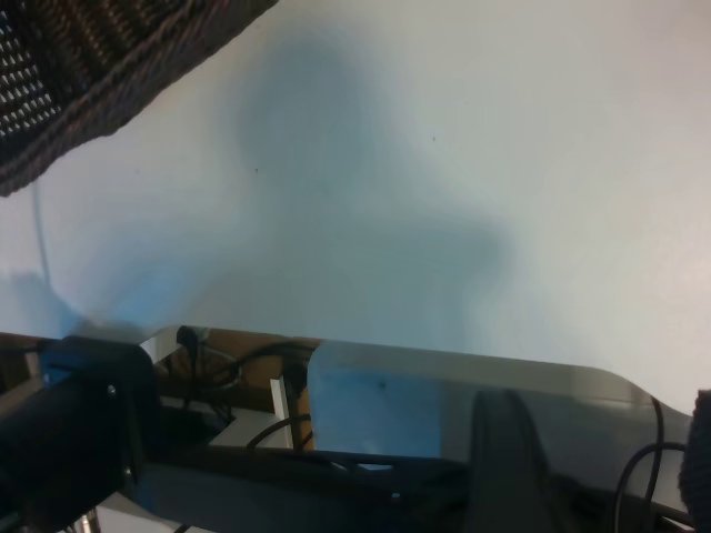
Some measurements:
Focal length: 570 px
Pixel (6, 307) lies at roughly 61.8 cm from the camera.
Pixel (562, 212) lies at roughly 32.3 cm from the camera.
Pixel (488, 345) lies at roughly 36.4 cm from the camera.
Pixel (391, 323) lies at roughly 39.4 cm from the camera.
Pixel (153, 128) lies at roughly 45.5 cm from the camera.
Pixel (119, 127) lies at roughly 46.8 cm from the camera.
